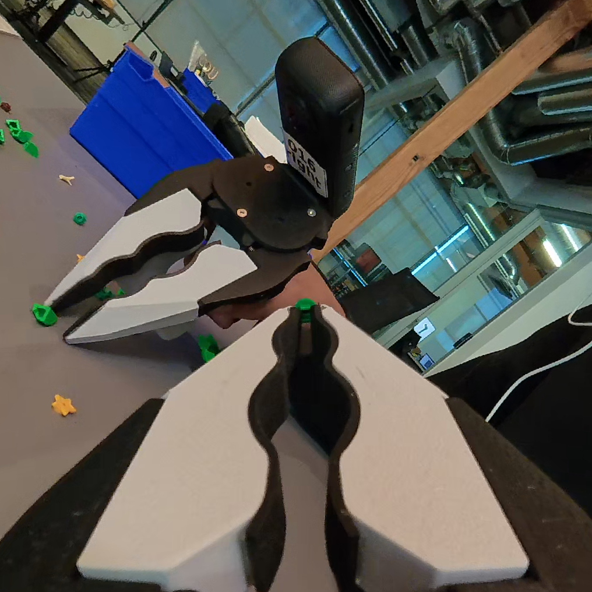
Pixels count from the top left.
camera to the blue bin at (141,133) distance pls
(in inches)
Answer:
Roughly 20.2in
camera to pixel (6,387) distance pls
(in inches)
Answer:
Roughly 7.1in
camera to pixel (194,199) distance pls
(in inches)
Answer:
Roughly 11.0in
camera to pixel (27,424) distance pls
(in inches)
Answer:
Roughly 6.8in
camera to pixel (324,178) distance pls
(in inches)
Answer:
Roughly 10.8in
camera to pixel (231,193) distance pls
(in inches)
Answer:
Roughly 11.2in
